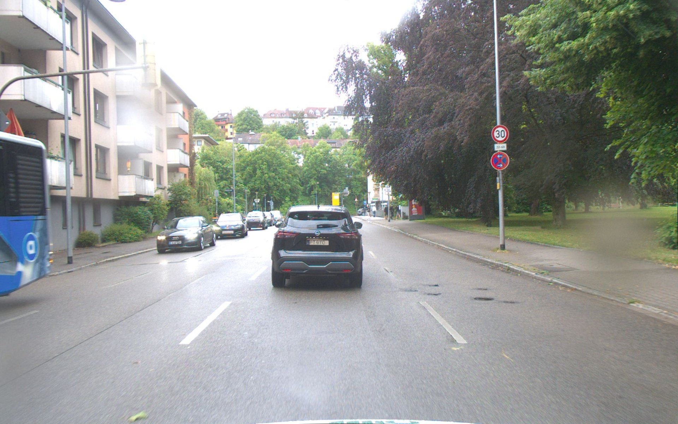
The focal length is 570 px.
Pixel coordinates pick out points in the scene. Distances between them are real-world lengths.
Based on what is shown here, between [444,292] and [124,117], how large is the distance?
29.6m

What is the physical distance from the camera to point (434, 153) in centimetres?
3448

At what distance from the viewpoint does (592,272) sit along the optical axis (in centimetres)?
1287

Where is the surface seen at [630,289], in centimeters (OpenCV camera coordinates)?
(518, 140, 1032)

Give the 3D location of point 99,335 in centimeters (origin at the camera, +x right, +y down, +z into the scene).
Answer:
(-311, 154, 722)

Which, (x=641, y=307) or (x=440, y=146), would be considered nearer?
(x=641, y=307)

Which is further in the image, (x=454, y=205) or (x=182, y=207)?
(x=454, y=205)

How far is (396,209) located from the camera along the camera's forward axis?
221ft

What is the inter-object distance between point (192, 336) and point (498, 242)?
1819 cm

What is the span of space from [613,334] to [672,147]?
41.3 ft

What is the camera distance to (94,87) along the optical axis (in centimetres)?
2925

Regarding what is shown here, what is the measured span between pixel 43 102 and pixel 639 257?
20293 millimetres

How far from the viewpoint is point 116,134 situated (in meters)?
32.6

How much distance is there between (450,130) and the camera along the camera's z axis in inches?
1231

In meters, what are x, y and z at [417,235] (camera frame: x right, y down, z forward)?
(4.02, 1.43, 31.43)

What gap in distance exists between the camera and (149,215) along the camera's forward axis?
34.4 meters

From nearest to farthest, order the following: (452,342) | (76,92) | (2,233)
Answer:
1. (452,342)
2. (2,233)
3. (76,92)

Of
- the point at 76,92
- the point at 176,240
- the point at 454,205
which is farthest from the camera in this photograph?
the point at 454,205

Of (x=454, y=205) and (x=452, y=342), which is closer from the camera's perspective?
(x=452, y=342)

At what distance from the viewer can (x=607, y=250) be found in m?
16.3

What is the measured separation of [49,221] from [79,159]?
700 inches

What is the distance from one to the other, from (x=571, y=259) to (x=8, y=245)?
13.1 m

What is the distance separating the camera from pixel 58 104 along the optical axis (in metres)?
22.4
